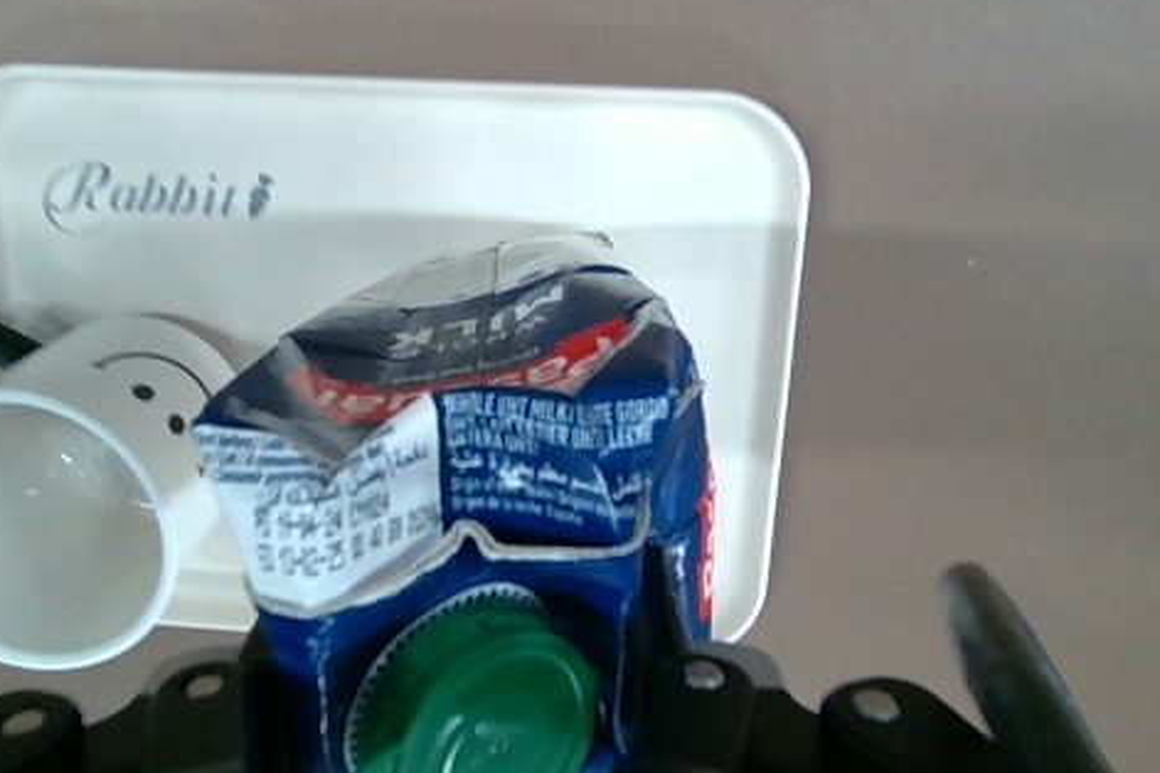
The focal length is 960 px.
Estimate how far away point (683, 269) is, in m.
0.339
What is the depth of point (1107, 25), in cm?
31.7
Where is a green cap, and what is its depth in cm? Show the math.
Location: (476, 710)
Endpoints: (358, 713), (594, 713)
Apparent span = 594 − 358 = 236 px
Actual span ≈ 3.1 cm
Depth = focal length × actual span / apparent span = 960 × 3.1 / 236 = 12.6 cm
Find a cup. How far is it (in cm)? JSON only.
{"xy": [45, 500], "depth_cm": 33.2}
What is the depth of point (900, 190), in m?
0.333
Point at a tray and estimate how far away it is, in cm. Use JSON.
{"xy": [225, 203], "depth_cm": 34.3}
